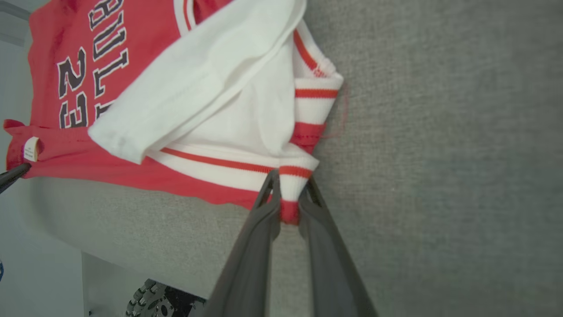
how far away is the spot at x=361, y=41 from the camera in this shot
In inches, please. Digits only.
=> 3.1
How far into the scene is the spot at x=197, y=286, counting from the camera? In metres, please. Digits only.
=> 0.153
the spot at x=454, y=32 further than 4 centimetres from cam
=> yes
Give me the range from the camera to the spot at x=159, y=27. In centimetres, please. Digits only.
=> 13.3
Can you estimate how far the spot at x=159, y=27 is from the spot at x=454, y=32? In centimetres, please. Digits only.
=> 15.1
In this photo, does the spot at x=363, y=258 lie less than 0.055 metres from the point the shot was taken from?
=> no
